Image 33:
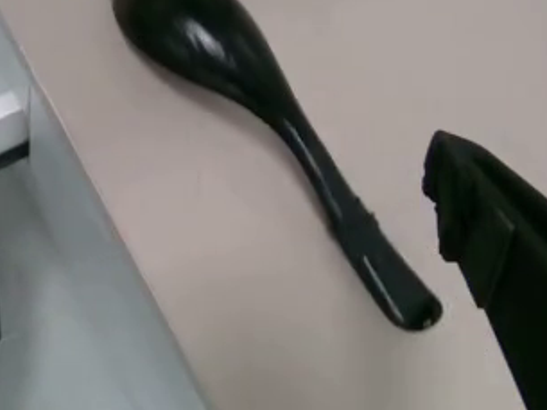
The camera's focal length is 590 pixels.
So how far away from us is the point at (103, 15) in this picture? 20.2 centimeters.
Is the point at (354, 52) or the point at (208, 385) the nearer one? The point at (208, 385).
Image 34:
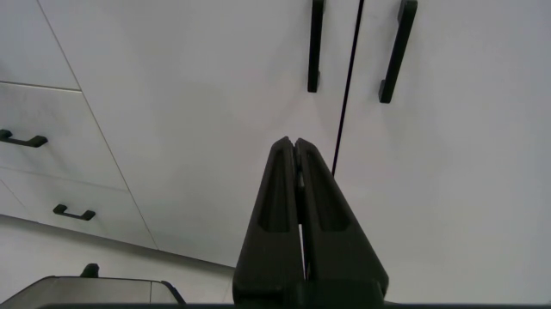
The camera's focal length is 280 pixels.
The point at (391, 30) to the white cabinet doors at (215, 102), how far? 23.0 centimeters.
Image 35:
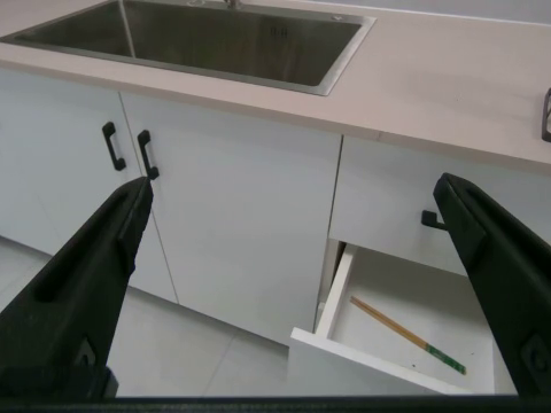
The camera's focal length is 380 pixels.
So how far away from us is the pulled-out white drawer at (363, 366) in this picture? 51.1 centimeters.
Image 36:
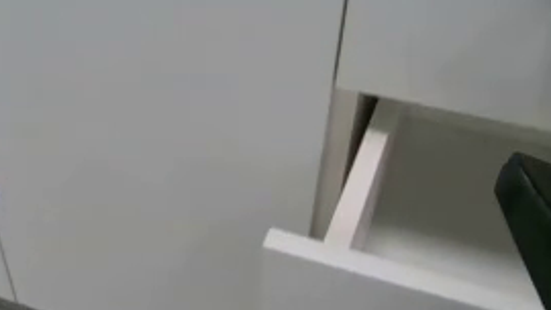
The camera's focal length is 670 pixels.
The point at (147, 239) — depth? 69.1 centimeters.
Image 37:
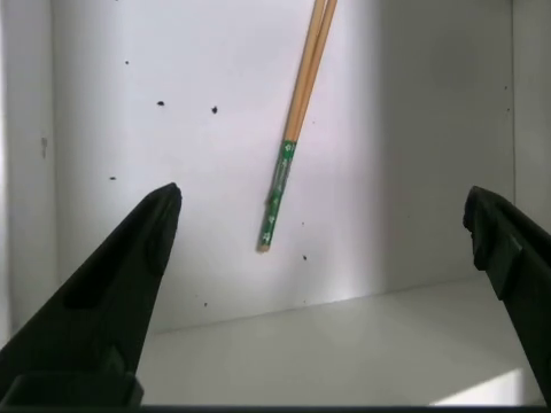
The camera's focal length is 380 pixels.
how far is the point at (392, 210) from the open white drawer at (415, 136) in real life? 6.4 centimeters.
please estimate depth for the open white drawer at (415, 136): 30.1 centimeters.
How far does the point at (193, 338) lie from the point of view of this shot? 22.7 centimeters.
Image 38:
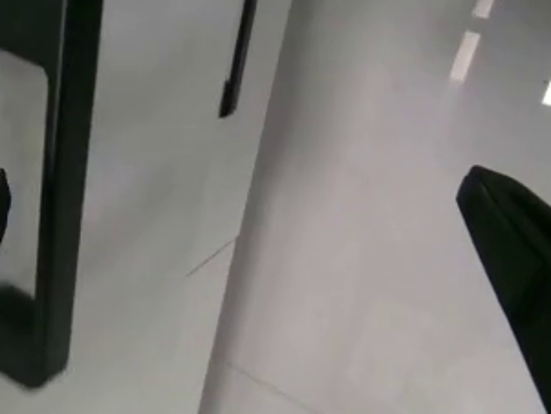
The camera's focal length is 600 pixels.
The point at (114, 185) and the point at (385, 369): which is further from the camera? The point at (385, 369).
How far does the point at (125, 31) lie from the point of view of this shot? 24.3 centimeters.
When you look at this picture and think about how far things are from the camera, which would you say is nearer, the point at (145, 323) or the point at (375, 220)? The point at (145, 323).
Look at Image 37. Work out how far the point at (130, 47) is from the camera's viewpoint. 22.6 centimeters.
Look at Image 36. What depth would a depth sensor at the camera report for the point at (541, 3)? 46.4 centimeters.
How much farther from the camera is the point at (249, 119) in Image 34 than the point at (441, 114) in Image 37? 8.8 centimeters.
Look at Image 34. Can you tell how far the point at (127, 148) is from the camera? 48.7 centimeters.
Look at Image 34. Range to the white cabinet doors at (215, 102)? 38.5 centimeters.
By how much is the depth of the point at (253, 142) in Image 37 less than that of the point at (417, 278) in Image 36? 12.8 centimeters.
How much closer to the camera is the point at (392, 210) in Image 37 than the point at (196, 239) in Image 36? 37.2 centimeters.
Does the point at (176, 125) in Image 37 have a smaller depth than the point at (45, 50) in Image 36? Yep.
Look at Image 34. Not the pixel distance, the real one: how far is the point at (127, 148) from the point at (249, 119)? 24.4 centimeters.
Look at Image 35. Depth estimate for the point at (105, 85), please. 60.7 centimeters.
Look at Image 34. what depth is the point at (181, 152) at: 46.2 centimeters.
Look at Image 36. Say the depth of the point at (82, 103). 61.6 centimeters.
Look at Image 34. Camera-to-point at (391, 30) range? 28.5 centimeters.
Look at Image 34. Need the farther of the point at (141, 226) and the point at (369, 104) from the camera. The point at (141, 226).
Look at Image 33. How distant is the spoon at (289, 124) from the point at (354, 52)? 6.2 centimeters.
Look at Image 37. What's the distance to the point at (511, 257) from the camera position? 9.1 centimeters.
